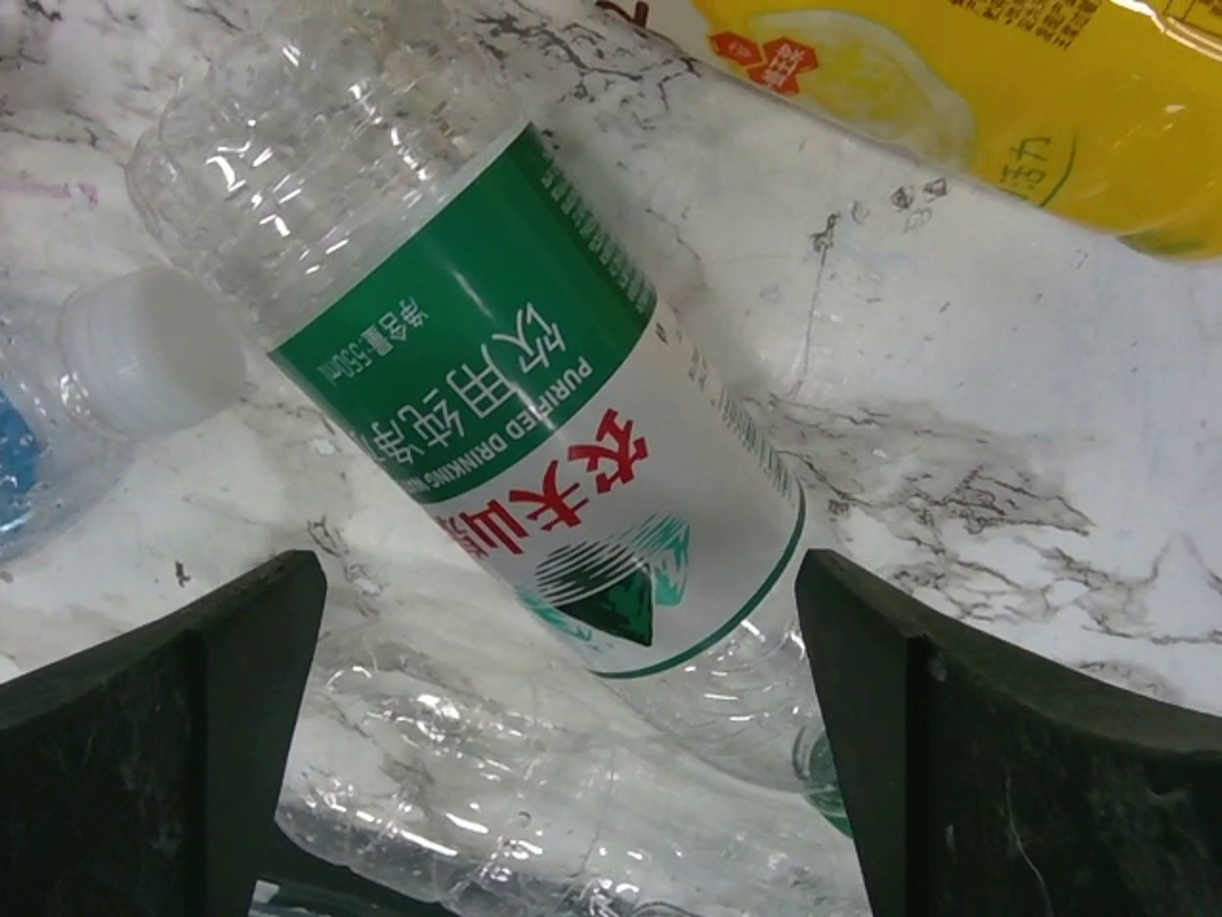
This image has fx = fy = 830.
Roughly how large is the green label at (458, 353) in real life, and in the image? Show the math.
True size ≈ 5.5 cm
Endpoints: (359, 441), (601, 227)
Size in pixels = √((601 - 359)² + (441 - 227)²) = 323 px
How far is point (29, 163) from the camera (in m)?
0.178
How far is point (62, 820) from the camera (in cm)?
7.6
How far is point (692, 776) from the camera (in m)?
0.273
